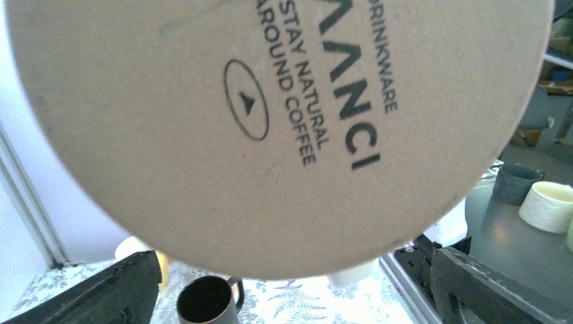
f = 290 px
How far back from the lens is the cup at pixel x=207, y=306? Answer: 18.5 inches.
I'm aiming for the cup at pixel x=207, y=306: left or right from here? Answer: Left.
quick one: wrist camera frame, up or down for the fingers to point at the cup at pixel x=207, y=306 Answer: Down.
